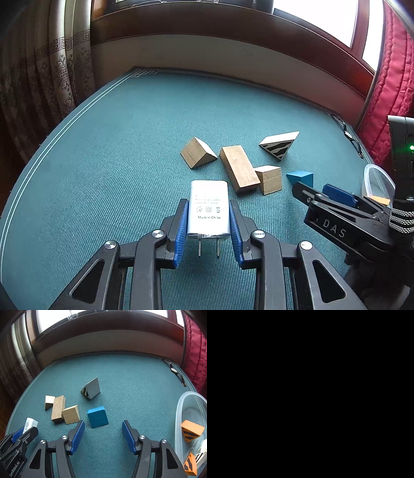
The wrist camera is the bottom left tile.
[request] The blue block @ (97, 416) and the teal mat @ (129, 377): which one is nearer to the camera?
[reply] blue block
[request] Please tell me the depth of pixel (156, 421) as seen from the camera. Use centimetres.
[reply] 11.9
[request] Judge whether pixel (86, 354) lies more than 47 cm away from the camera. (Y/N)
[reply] N
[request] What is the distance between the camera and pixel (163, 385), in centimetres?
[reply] 17.0
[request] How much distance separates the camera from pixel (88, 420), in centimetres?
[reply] 13.9
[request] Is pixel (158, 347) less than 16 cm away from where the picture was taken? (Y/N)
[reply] N
